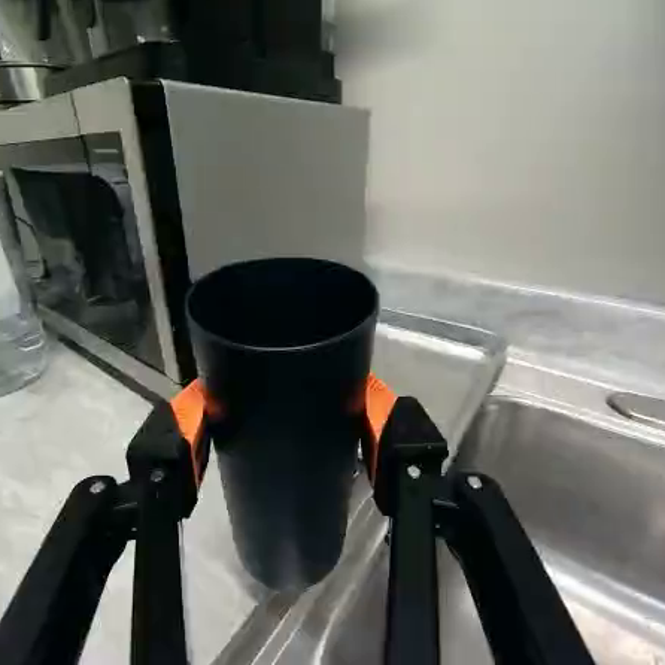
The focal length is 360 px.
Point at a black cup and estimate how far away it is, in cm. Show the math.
Location: (279, 325)
Opposite edges: (282, 258), (282, 588)
Size in pixels = 588 − 258 = 330 px
Physical size ≈ 17.2 cm
Depth = focal length × physical size / size in pixels = 360 × 17.2 / 330 = 18.8 cm
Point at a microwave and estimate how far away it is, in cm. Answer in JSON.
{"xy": [146, 184], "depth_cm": 27.4}
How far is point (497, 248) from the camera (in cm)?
51.5
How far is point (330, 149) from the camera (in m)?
0.44
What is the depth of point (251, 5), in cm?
34.9
